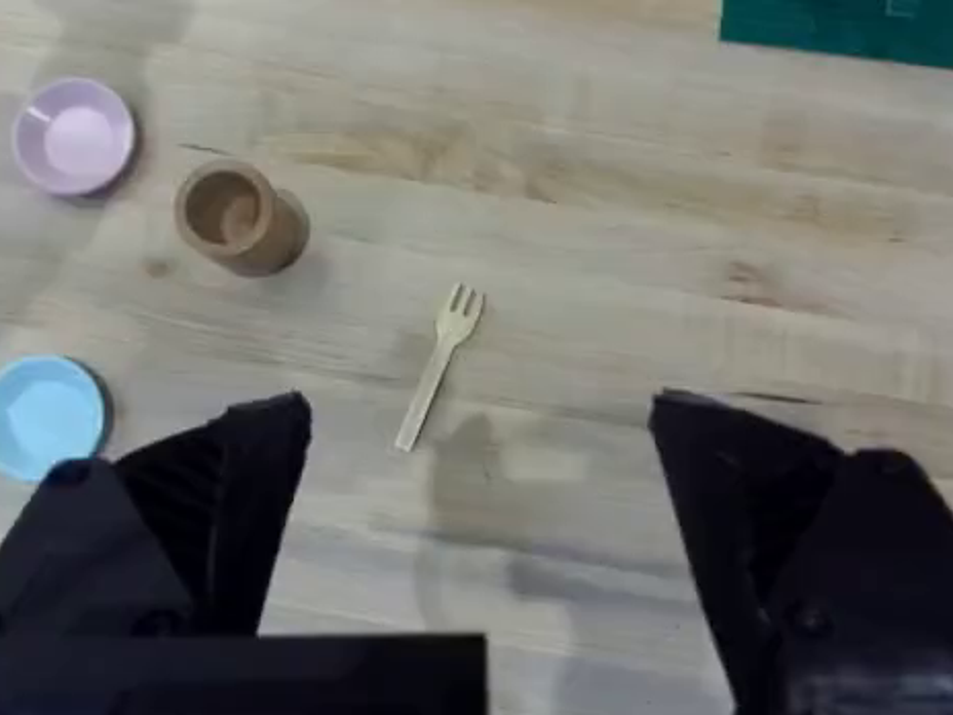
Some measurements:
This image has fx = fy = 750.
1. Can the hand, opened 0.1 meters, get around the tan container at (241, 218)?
yep
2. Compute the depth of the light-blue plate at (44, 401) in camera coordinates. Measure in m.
0.477 meters
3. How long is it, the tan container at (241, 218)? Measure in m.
0.077 meters
